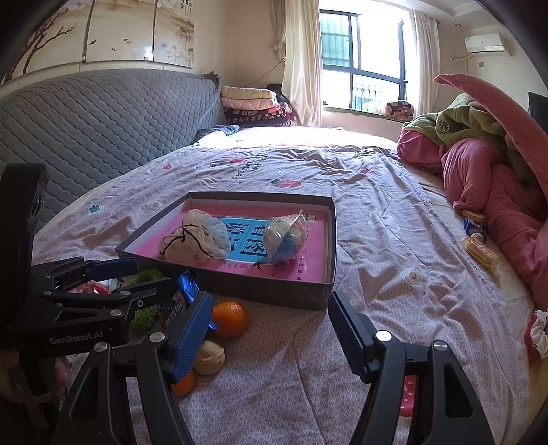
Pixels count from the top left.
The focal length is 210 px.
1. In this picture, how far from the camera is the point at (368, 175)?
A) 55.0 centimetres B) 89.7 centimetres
A) 55.0 centimetres
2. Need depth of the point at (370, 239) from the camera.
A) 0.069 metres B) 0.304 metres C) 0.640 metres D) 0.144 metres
B) 0.304 metres
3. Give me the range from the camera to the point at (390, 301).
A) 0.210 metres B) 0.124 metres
A) 0.210 metres
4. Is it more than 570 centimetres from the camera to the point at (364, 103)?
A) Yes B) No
B) No
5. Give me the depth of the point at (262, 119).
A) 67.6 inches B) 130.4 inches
A) 67.6 inches
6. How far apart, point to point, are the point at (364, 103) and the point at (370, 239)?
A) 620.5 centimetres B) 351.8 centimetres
B) 351.8 centimetres
